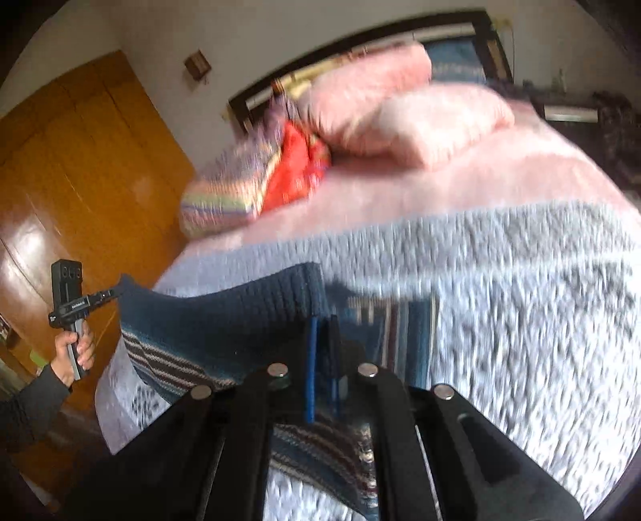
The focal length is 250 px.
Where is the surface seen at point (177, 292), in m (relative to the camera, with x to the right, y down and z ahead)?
(-0.510, 0.108, 0.786)

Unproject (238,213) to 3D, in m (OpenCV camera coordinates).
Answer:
(-0.263, -0.160, 0.767)

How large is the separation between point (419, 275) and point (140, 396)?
75.1cm

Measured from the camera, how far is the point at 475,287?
0.314 meters

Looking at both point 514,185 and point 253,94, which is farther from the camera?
point 253,94

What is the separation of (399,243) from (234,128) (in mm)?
1879

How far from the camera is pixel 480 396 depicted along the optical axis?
0.692ft

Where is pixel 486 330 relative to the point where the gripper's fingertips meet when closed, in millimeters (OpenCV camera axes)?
(219, 53, 134)

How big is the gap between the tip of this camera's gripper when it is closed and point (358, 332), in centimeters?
23.4

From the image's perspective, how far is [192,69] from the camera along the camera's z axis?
52.28 inches

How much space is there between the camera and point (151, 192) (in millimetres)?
1805

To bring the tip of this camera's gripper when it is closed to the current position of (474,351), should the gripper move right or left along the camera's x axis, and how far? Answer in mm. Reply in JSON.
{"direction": "right", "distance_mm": 195}

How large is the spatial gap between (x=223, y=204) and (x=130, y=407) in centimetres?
72.5

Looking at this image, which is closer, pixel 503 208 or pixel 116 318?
pixel 503 208

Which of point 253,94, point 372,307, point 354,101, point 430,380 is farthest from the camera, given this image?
point 253,94

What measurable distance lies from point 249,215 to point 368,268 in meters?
0.478

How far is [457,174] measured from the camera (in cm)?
52.9

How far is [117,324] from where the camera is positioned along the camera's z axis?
1.452 metres

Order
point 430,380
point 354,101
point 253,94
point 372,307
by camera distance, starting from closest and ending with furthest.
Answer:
point 430,380
point 372,307
point 354,101
point 253,94

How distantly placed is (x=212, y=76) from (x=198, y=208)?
1.424 meters

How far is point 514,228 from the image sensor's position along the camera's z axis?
0.340 m

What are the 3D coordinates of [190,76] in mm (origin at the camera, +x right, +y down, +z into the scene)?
(-1088, -1559, 1424)

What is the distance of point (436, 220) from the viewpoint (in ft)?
1.488

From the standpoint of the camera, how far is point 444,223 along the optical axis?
1.431ft

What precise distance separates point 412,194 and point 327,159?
0.442 m

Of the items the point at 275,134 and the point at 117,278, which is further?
the point at 117,278

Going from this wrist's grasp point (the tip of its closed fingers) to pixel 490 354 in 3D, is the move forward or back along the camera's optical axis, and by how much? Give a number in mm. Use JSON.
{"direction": "forward", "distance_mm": 110}
